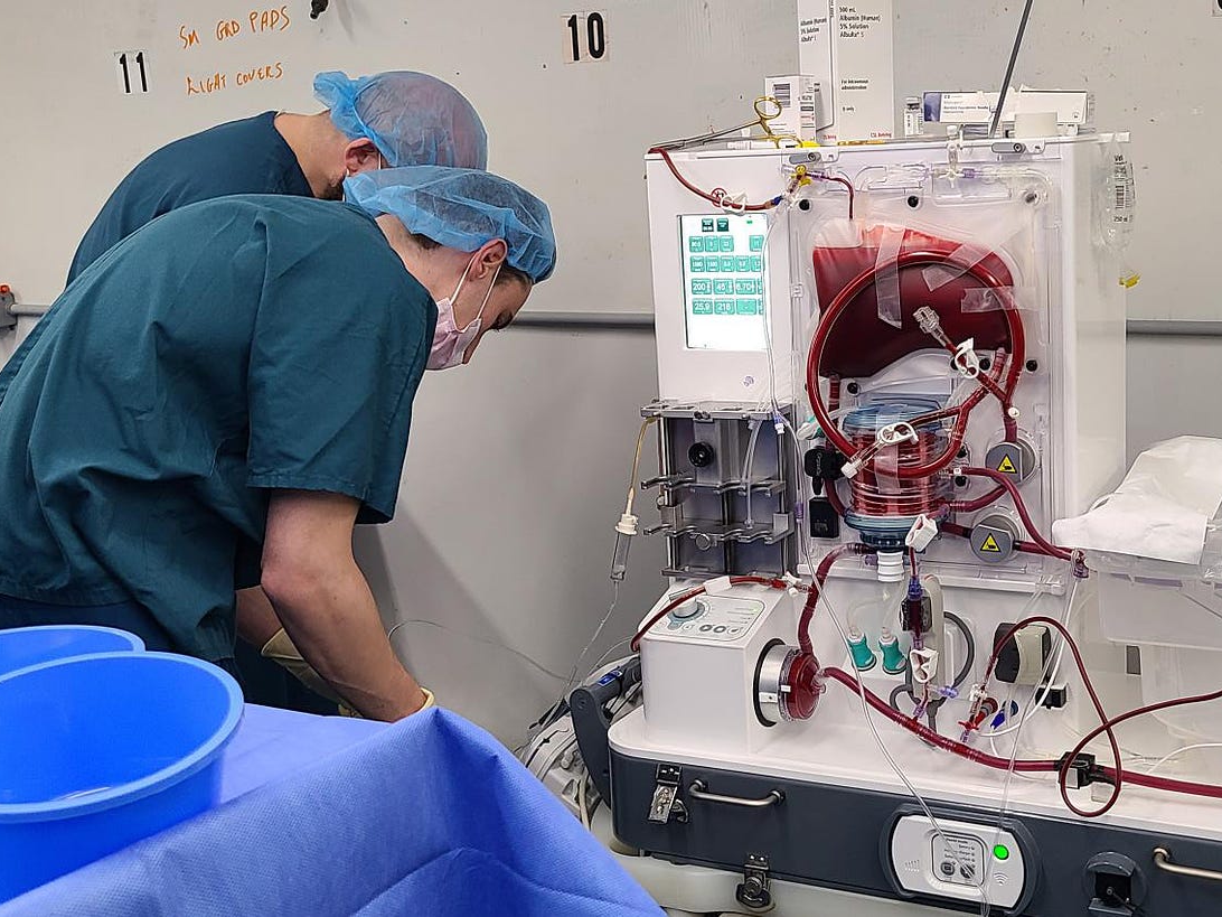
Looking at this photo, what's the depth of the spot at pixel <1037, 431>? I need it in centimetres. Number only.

205

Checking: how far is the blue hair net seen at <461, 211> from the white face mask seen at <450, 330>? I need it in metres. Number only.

0.14

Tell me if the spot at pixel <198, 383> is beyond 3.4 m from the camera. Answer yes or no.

no

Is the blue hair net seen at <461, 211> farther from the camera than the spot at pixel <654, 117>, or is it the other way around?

spot at pixel <654, 117>

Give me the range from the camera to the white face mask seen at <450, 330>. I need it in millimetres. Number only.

2263

